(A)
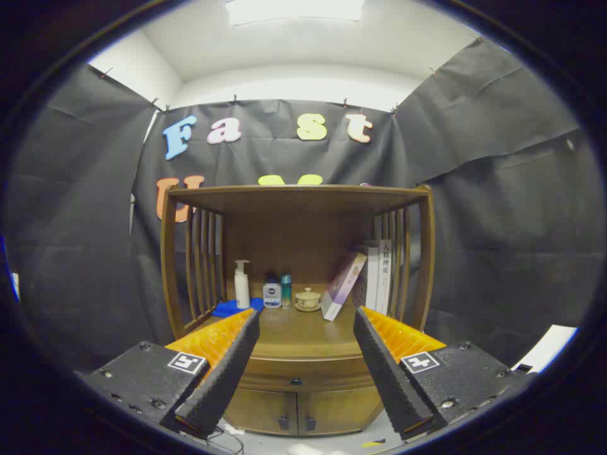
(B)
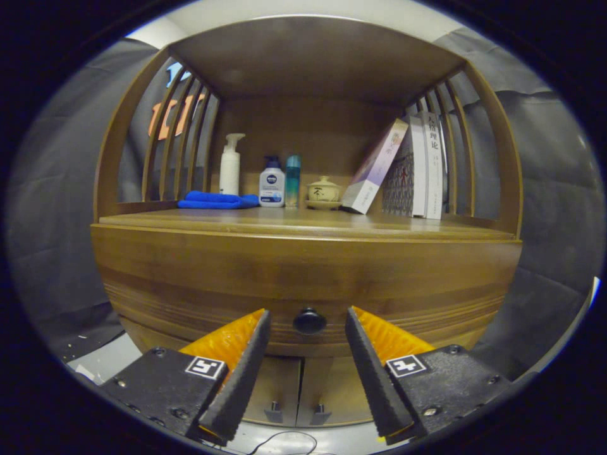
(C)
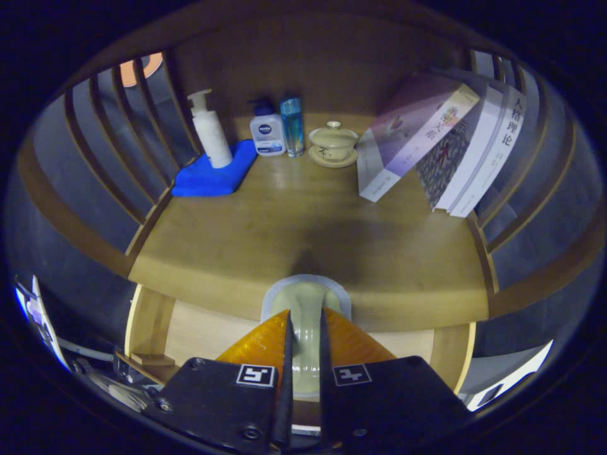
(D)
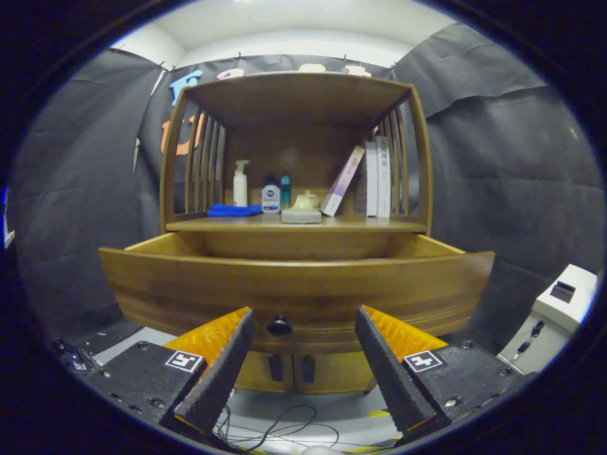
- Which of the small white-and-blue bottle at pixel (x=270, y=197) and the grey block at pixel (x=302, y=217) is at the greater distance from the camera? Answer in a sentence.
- Comparing the small white-and-blue bottle at pixel (x=270, y=197) with the grey block at pixel (x=302, y=217), the object at greater depth is the small white-and-blue bottle.
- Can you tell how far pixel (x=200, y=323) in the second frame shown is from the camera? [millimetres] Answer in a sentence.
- The distance between the lens and pixel (x=200, y=323) in the second frame shown is 163 millimeters.
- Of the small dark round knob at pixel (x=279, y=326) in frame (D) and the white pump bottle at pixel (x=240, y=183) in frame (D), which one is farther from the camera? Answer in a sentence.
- Of the white pump bottle at pixel (x=240, y=183) in frame (D) and the small dark round knob at pixel (x=279, y=326) in frame (D), the camera is farther from the white pump bottle.
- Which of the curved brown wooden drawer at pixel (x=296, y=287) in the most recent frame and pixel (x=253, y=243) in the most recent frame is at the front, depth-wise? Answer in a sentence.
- Of the curved brown wooden drawer at pixel (x=296, y=287) in the most recent frame and pixel (x=253, y=243) in the most recent frame, the shallower in depth is the curved brown wooden drawer at pixel (x=296, y=287) in the most recent frame.
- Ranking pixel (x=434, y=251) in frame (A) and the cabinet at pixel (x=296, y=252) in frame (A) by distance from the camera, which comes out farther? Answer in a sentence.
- Of pixel (x=434, y=251) in frame (A) and the cabinet at pixel (x=296, y=252) in frame (A), the more remote from the camera is the cabinet at pixel (x=296, y=252) in frame (A).
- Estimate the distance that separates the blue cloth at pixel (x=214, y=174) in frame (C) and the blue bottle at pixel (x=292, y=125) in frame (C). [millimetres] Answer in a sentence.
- distance from the blue cloth at pixel (x=214, y=174) in frame (C) to the blue bottle at pixel (x=292, y=125) in frame (C) is roughly 167 millimeters
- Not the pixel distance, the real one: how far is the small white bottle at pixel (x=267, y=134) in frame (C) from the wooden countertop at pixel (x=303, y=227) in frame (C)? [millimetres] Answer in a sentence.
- The straight-line distance between the small white bottle at pixel (x=267, y=134) in frame (C) and the wooden countertop at pixel (x=303, y=227) in frame (C) is 212 millimeters.
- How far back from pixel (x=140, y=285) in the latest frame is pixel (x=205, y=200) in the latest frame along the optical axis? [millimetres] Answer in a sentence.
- Along the optical axis, pixel (x=205, y=200) in the latest frame is offset behind pixel (x=140, y=285) in the latest frame by 367 millimeters.
